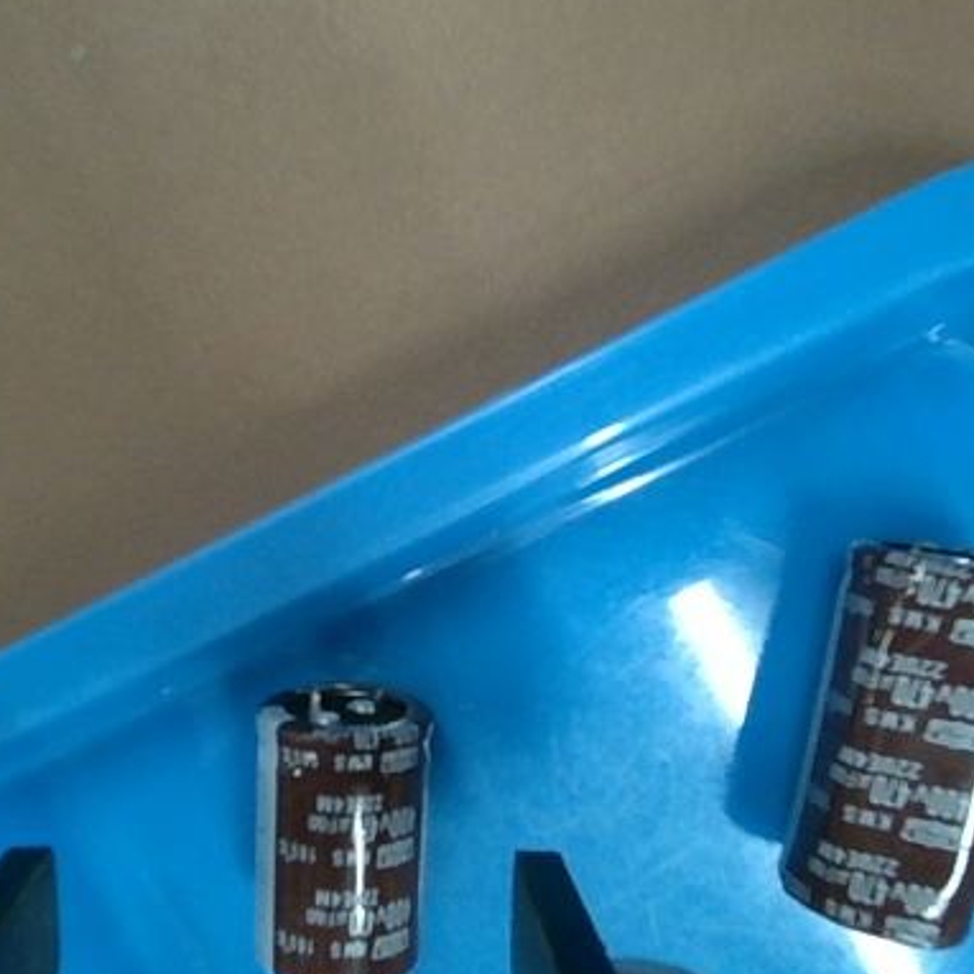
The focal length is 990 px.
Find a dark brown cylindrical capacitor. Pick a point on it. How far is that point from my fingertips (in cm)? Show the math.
Where the fingertips would meet: pixel (282, 922), depth ~ 16.4 cm
Dark brown cylindrical capacitor: pixel (939, 628), depth ~ 14.9 cm
Forward = object depth - fingertip depth = 14.9 - 16.4 = -1.5 cm
Right of the fingertips ~ 10.1 cm
Down from the fingertips ~ -5.0 cm
Distance = sqrt(forward**2 + right**2 + down**2) = sqrt((-1.5)**2 + 10.1**2 + (-5.0)**2) = 11.4 cm
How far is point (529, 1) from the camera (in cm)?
16.6
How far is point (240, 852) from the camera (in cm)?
19.2
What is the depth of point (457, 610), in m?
0.180
